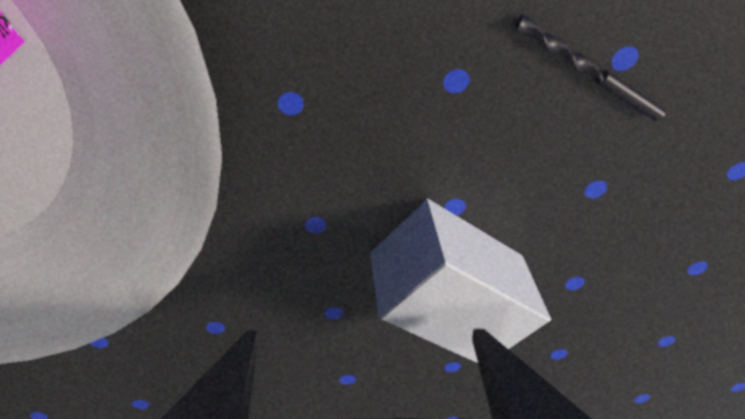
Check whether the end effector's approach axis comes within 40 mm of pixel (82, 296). No.
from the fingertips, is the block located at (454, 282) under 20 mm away No.
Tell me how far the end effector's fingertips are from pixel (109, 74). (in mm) Pixel (109, 74) is 105 mm away.
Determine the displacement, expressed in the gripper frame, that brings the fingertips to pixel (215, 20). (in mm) You'd move 41 mm left, 92 mm up and 21 mm forward.
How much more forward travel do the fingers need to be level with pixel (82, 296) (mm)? Close to 19 mm.
